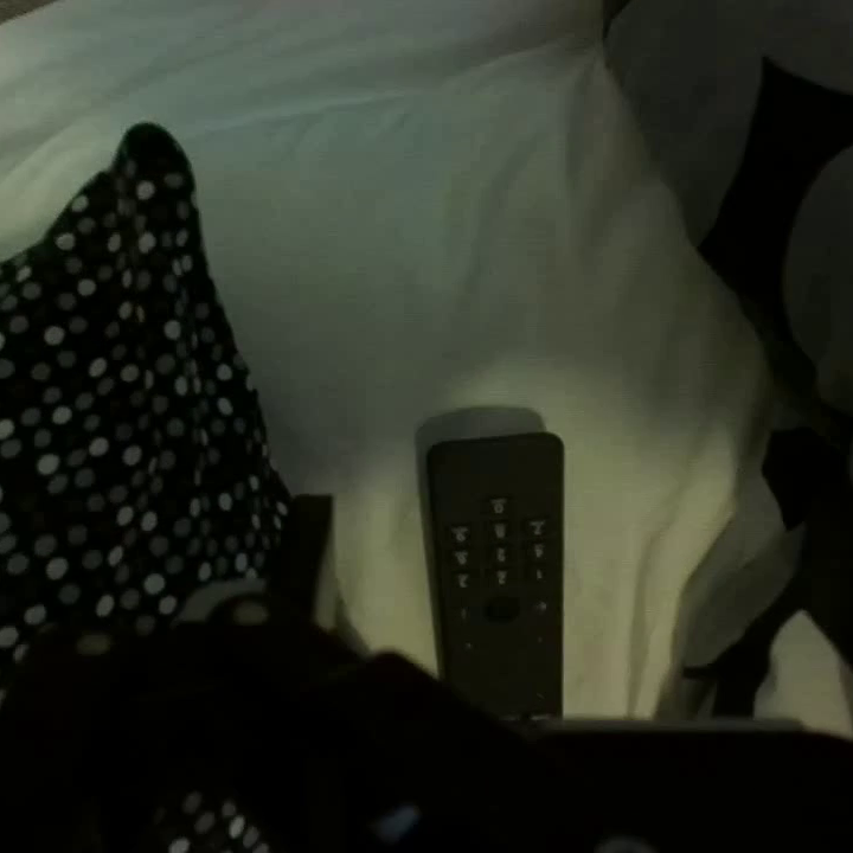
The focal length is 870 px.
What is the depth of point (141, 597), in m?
0.193
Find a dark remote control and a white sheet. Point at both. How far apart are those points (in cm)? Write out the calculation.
Dark remote control: pixel (492, 475), depth ≈ 30.8 cm
White sheet: pixel (460, 268), depth ≈ 30.3 cm
Offset in the image plane ≈ 7.4 cm
Depth offset = 30.8 - 30.3 = 0.5 cm
Straight-line distance = √(offset in the image plane² + depth offset²) = √(7.4² + 0.5²) = 7.4 cm
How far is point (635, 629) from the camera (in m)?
0.337
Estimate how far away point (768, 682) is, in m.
0.296
